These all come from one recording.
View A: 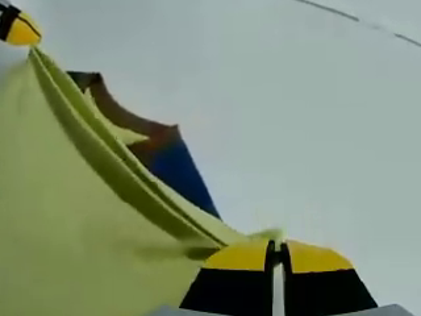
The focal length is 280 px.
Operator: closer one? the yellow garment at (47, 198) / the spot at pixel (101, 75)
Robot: the yellow garment at (47, 198)
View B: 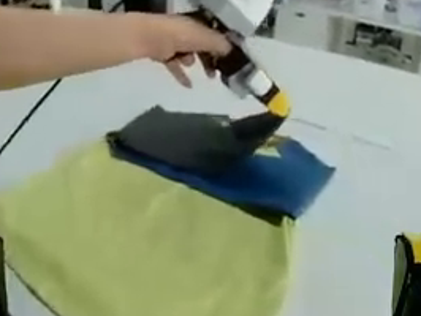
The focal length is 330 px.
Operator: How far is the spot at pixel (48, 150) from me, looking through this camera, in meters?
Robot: 0.494 m
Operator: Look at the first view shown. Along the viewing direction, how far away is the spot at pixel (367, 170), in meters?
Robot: 0.172 m
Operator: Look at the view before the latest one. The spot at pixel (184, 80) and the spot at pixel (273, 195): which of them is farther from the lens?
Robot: the spot at pixel (184, 80)
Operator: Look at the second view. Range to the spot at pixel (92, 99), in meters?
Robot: 0.671 m
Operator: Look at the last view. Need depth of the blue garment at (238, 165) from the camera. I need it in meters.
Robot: 0.491 m
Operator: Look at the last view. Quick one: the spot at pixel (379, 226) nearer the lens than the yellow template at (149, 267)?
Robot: nope
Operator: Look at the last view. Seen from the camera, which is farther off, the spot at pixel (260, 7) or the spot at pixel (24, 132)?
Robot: the spot at pixel (24, 132)
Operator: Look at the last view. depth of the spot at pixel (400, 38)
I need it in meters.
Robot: 4.112 m
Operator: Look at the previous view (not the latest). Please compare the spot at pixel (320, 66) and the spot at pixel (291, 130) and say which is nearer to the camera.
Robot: the spot at pixel (291, 130)
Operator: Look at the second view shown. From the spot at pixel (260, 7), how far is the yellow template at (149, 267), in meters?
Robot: 0.293 m
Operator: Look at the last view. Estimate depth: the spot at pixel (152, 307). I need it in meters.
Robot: 0.289 m
